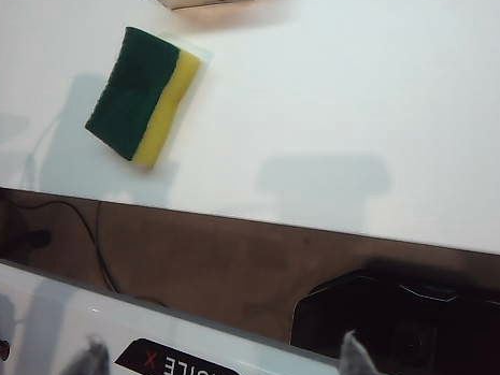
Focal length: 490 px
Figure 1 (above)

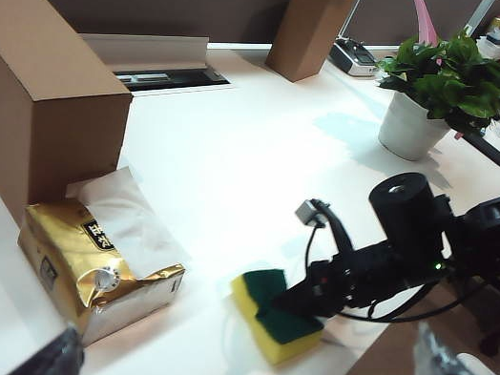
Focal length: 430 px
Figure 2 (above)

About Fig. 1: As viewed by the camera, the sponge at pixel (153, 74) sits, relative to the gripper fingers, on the left.
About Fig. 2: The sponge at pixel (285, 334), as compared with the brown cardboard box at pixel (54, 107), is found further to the right in the image.
